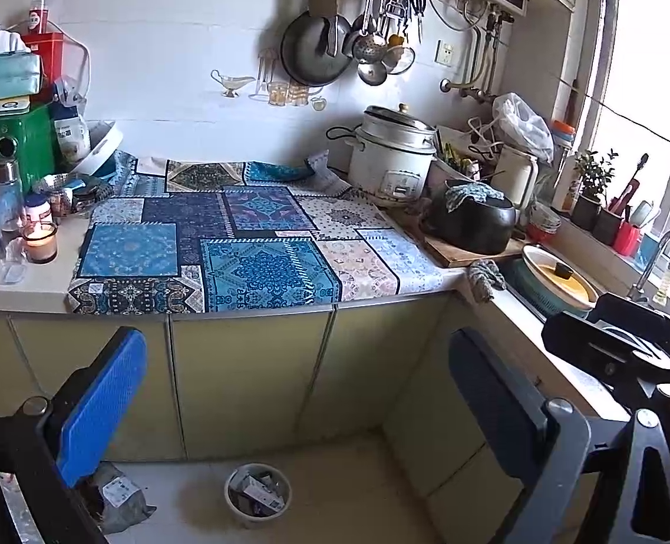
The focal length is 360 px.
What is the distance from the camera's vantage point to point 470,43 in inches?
42.72

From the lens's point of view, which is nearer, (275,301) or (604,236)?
(275,301)

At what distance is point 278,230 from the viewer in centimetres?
82.5

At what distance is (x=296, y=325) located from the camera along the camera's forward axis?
742 mm

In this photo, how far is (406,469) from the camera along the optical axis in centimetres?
111.0

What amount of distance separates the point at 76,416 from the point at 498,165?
4.181 ft

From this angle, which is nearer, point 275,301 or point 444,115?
point 275,301

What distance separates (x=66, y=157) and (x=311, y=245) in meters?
0.65

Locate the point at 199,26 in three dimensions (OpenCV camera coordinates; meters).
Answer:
(-0.354, -0.654, 0.761)

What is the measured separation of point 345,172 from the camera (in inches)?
47.07

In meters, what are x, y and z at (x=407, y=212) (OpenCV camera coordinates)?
(0.210, -0.166, 1.022)

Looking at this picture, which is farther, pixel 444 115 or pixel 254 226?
pixel 444 115

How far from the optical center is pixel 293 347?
2.568 ft

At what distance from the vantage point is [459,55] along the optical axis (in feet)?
3.62

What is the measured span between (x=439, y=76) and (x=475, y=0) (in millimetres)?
331

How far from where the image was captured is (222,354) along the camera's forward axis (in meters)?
0.72

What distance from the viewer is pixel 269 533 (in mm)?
864

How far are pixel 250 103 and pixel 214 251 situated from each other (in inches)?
20.39

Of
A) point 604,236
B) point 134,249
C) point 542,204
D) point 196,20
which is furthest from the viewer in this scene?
point 542,204

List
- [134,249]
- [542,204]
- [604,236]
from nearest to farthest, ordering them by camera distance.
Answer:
[134,249] < [604,236] < [542,204]

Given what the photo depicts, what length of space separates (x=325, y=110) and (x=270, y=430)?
0.98m

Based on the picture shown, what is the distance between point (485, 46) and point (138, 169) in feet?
4.14

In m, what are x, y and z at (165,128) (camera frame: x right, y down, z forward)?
(-0.479, -0.402, 0.892)
